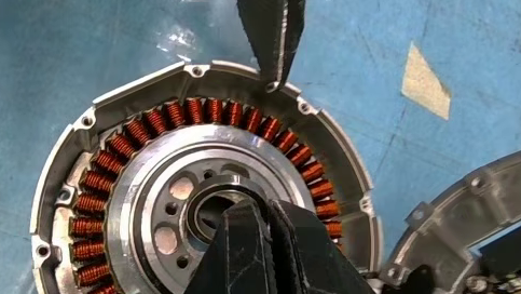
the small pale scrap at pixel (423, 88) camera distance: 18.2 cm
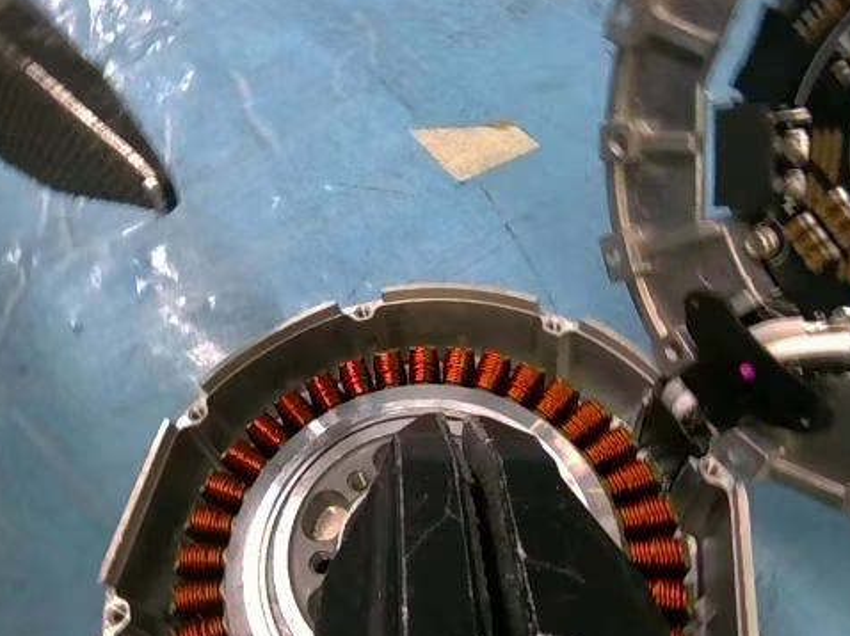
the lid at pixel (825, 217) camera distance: 8.3 cm
